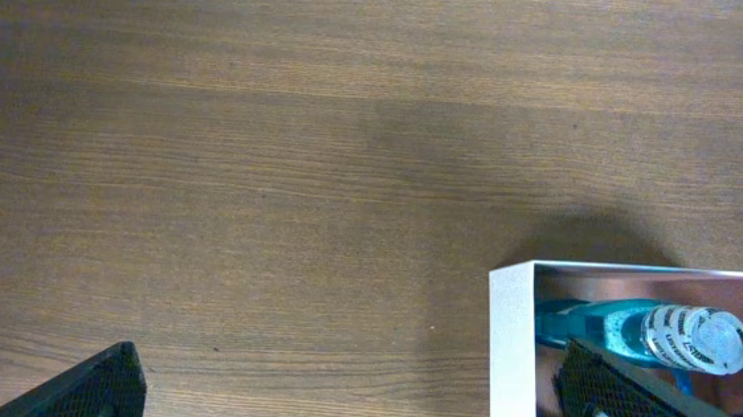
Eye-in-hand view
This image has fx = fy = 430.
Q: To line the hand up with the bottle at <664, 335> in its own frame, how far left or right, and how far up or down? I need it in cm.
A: Right: 16.3cm, down: 8.5cm
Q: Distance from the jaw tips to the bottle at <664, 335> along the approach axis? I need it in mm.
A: 102mm
